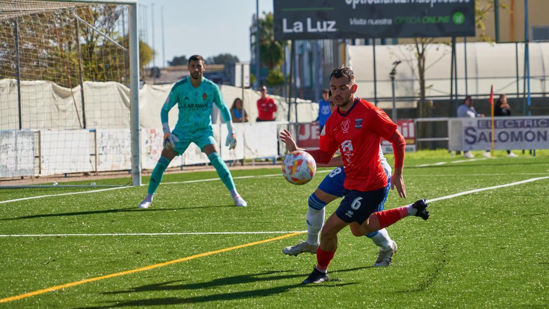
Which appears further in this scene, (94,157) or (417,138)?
(417,138)

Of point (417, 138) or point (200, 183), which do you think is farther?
point (417, 138)

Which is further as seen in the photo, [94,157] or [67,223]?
[94,157]

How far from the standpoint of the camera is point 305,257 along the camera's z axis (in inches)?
260

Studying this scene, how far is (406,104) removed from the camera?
3300 cm

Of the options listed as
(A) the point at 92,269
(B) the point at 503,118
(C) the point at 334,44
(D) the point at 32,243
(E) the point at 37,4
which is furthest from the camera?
(C) the point at 334,44

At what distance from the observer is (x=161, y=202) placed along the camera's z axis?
1115cm

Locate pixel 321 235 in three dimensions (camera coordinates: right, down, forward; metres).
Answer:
(0.35, 0.60, 5.55)

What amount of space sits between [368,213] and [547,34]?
4190 centimetres

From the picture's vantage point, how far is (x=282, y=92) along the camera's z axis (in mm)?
61938

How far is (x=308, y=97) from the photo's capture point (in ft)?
216

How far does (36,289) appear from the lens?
534 cm

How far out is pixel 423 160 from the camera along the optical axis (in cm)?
2058

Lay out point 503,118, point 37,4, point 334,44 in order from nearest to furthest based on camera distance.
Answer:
1. point 37,4
2. point 503,118
3. point 334,44

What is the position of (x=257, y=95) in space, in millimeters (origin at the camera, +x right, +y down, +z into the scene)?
(-657, -2261, 28375)

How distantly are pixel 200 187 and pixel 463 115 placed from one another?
11.3 metres

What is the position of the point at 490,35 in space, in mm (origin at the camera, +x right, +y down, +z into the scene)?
(12586, -6914, 43219)

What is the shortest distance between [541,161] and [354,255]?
12.9m

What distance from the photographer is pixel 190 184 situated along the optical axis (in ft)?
46.6

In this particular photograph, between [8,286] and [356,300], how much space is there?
8.36ft

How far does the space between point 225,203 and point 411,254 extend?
4811 millimetres

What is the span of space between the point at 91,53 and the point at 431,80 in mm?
20900

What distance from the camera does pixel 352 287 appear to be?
532cm
